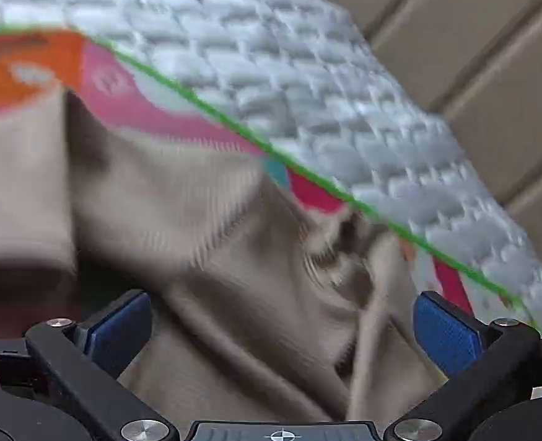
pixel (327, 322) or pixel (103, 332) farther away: pixel (327, 322)
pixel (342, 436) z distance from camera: 6.3 cm
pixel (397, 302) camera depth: 34.0 cm
